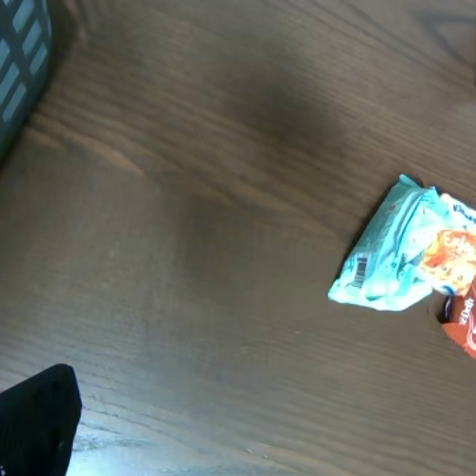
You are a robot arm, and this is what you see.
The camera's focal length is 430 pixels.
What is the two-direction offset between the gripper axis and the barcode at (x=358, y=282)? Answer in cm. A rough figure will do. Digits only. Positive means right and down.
+6, +10
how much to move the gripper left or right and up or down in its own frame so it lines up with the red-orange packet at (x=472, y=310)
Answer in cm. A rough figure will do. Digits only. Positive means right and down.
+16, +14
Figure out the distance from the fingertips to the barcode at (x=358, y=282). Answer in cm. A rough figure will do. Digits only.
24
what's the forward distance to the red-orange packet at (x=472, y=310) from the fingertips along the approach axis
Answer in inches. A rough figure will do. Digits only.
9
